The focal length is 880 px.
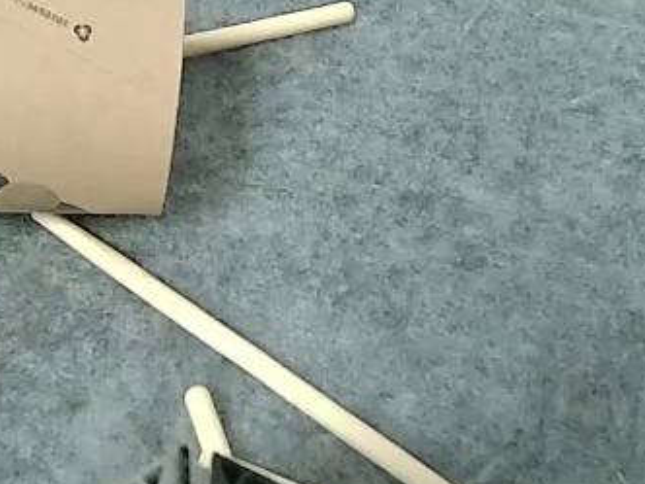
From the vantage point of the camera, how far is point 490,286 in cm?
19.2

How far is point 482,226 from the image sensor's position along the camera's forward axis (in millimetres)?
198

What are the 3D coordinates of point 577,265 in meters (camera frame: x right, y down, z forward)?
(0.055, 0.005, 0.197)

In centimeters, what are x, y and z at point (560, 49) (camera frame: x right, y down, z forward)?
(5.6, -4.5, 21.7)

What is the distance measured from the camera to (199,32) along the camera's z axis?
0.667 feet

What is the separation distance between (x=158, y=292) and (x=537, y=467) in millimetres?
84

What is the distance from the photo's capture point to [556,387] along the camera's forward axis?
0.18m

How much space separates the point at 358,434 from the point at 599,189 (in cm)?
8.1

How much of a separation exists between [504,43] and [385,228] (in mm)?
56

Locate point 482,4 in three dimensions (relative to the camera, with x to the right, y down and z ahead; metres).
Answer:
(0.038, -0.056, 0.219)

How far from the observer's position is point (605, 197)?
0.20 meters

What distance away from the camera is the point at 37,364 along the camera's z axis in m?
0.17

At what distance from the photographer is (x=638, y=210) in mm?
204

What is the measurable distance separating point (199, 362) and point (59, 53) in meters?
0.06

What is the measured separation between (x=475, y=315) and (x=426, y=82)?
0.186 ft

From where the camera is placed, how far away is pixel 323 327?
183mm

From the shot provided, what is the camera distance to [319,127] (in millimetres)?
201

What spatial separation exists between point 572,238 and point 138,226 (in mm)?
95
